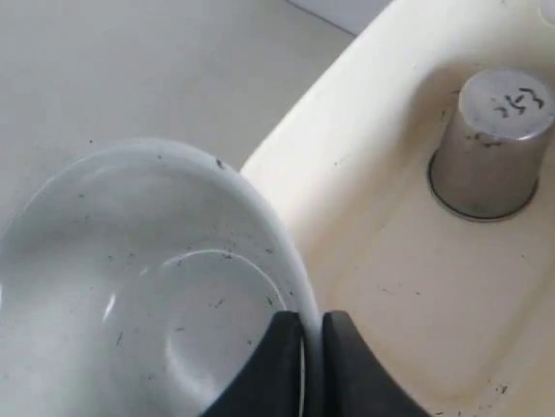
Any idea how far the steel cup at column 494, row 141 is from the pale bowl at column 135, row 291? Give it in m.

0.217 m.

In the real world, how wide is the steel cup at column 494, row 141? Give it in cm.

6.3 cm.

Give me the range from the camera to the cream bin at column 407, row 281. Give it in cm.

32.5 cm.

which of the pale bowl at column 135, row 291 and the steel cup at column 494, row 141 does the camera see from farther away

The steel cup.

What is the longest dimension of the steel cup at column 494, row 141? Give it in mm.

100 mm.

